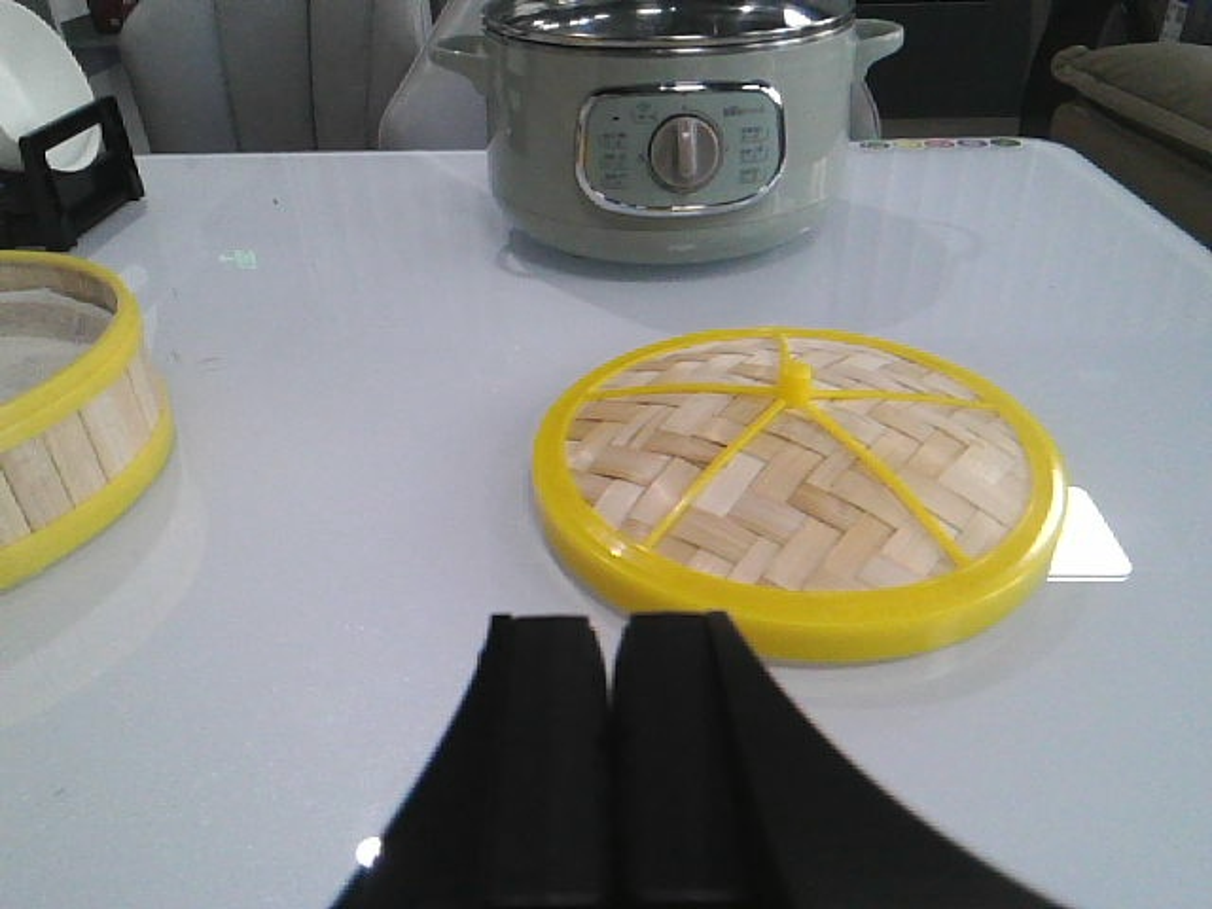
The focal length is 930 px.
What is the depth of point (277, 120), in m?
1.467
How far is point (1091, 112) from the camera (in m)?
1.472
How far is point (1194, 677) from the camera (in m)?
0.311
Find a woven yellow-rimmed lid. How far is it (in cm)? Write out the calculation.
Pixel: (839, 491)
Endpoints: (535, 473), (1061, 515)
Apparent span = sqrt((1061 - 535)^2 + (515 - 473)^2) = 528 px
Real span ≈ 20.4 cm
Depth = focal length * real span / apparent span = 930 * 20.4 / 528 = 35.9 cm
